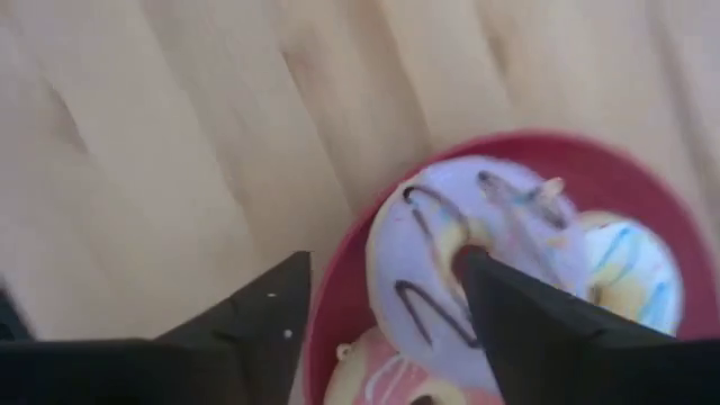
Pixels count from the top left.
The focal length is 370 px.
Question: in gripper-cam coordinates, is the pink-iced donut near (x=476, y=200) an up move or a down move?
Answer: up

Question: Quick check: fingertips to the pink-iced donut near (x=476, y=200), along the approach axis, how far in inches? Leave out the unit.
Answer: 0.5

Question: How much more must the gripper move forward for its fingers to be level with the pink plate near (x=611, y=185) in inches? Leave out the unit.
Answer: 2.1

